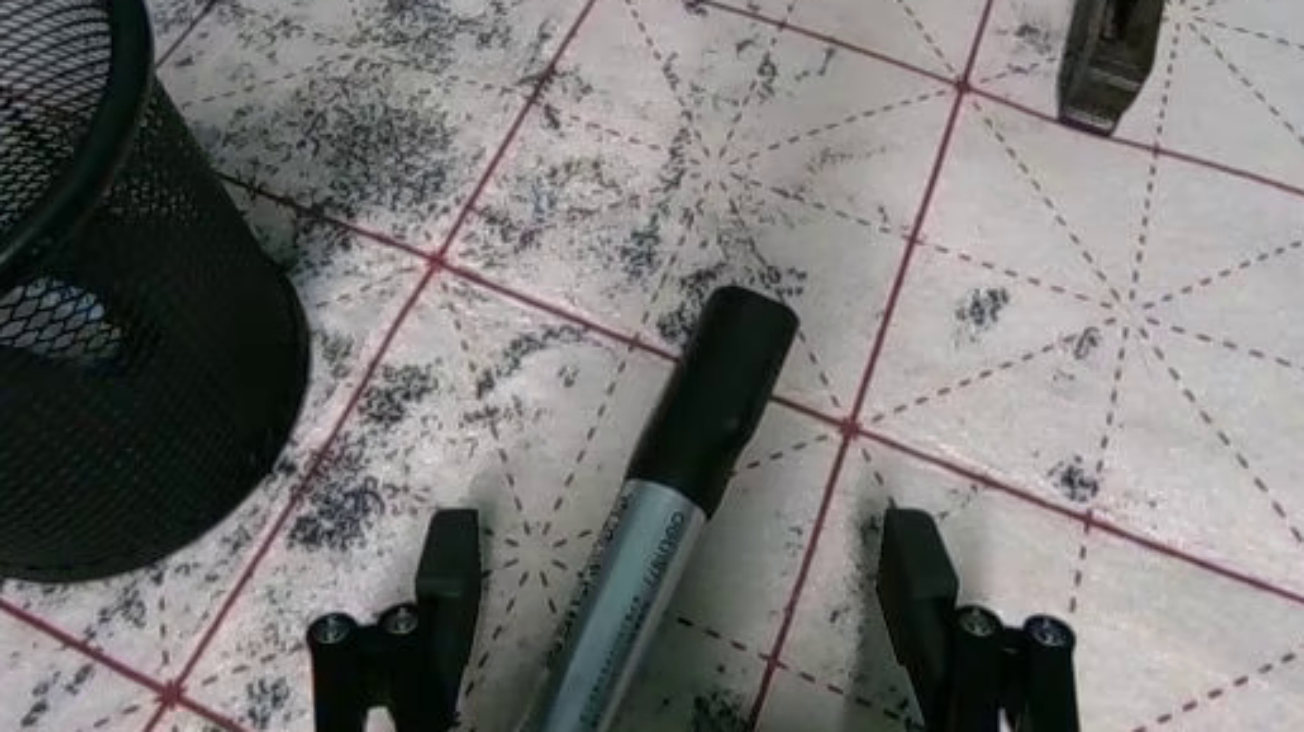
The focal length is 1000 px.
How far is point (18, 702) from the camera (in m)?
0.179
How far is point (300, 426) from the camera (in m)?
0.208
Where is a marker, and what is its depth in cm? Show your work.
Location: (649, 530)
Edges: (613, 523), (690, 560)
Apparent size = sqrt((690 - 613)**2 + (560 - 523)**2) = 85 px
True size ~ 1.6 cm
Distance = focal length * true size / apparent size = 1000 * 1.6 / 85 = 18.8 cm
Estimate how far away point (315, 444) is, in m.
0.206
